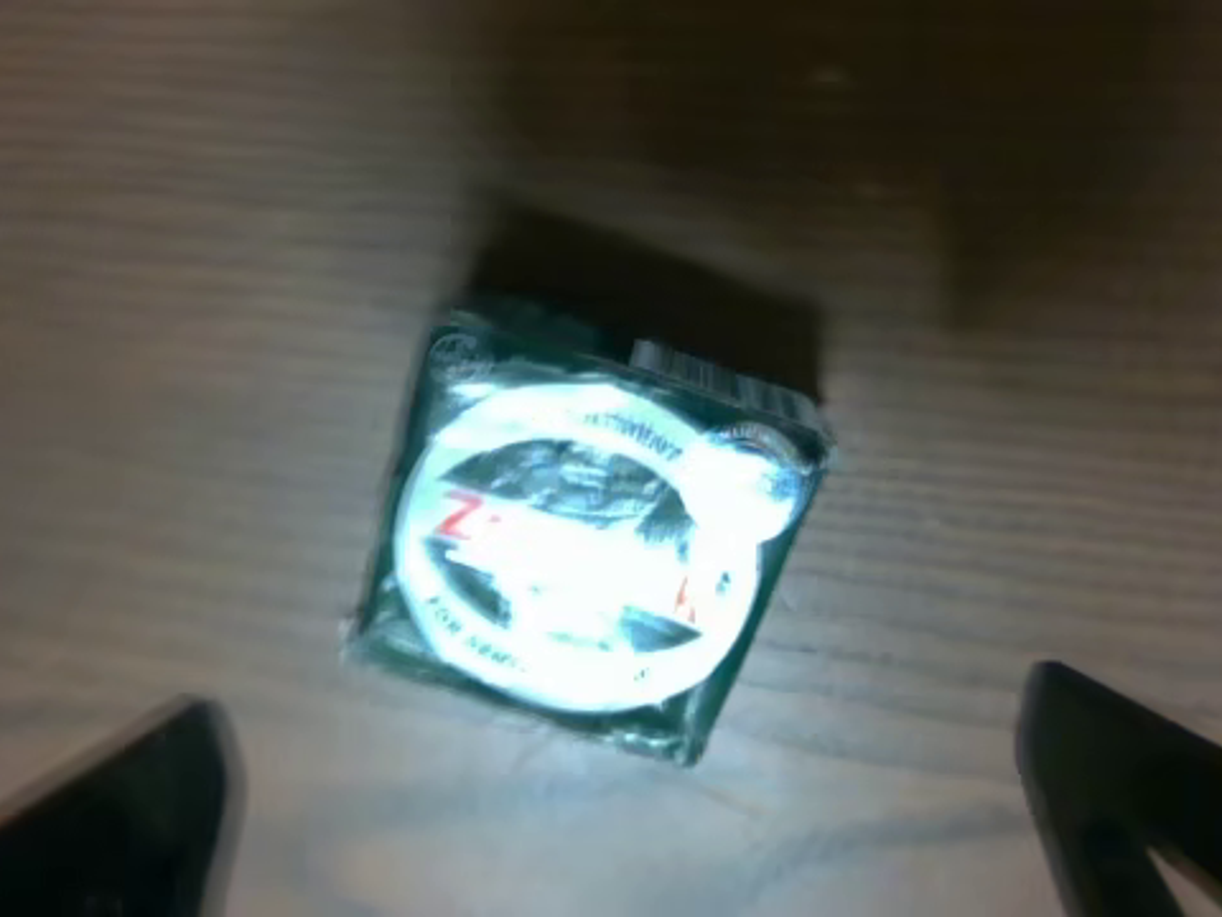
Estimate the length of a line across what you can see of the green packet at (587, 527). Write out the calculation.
Actual size ≈ 5.9 cm
Endpoints: (395, 463), (771, 590)
Size in the image = √((771 - 395)² + (590 - 463)²) = 397 px
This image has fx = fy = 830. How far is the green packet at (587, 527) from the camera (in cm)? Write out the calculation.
Depth = focal length · actual size / size in the image = 830 · 5.9 / 397 = 12.3 cm
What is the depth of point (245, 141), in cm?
13.6
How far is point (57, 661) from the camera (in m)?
0.175
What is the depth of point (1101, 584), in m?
0.144
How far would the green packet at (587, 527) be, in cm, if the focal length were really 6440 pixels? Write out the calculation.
Depth = focal length · actual size / size in the image = 6440 · 5.9 / 397 = 95.7 cm
